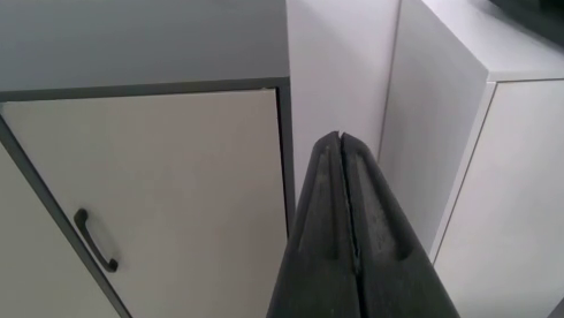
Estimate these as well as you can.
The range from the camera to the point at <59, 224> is 341 millimetres.
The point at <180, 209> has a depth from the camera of 330 millimetres.
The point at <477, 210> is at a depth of 331 millimetres.
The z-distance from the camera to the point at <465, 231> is 350 millimetres.
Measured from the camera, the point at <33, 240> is 354 millimetres away.
